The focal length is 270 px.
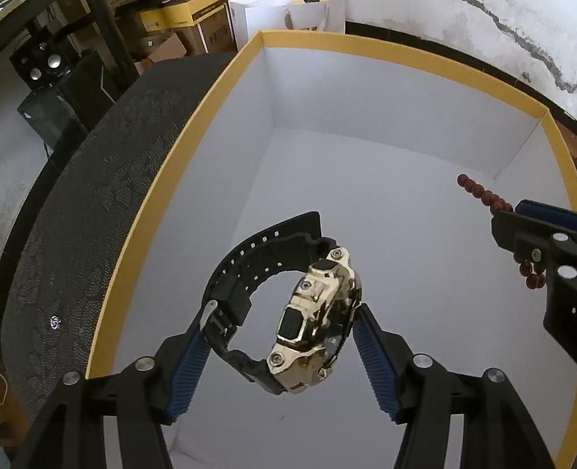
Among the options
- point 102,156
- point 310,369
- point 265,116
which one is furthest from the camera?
point 102,156

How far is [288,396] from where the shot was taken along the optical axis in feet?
0.507

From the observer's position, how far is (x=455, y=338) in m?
0.162

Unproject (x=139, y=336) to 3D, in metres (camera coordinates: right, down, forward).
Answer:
(-0.068, 0.046, 0.104)

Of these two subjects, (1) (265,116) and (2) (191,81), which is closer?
(1) (265,116)

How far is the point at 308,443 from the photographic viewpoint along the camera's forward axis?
140mm

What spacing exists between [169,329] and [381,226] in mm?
165

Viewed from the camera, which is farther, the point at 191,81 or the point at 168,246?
the point at 191,81

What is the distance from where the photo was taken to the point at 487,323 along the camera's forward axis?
16.3 centimetres

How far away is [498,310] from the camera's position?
165 millimetres

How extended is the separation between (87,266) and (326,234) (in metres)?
0.224

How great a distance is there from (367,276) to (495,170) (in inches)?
6.97

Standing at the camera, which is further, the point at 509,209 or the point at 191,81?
the point at 191,81

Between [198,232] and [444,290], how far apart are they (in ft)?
0.586

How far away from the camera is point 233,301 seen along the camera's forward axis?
0.343 ft

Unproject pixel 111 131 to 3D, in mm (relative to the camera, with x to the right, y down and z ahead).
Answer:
(-233, -139, 281)

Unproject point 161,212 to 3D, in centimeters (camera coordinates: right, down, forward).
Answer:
(-5.6, -1.0, 10.9)

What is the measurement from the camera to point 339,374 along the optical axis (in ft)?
0.524

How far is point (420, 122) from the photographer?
196mm

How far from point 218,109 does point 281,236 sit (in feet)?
0.265

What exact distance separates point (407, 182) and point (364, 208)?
50 millimetres

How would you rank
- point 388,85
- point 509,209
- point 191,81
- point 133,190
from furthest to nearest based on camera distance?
point 191,81 > point 133,190 > point 388,85 > point 509,209

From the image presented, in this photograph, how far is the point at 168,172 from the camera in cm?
10.8
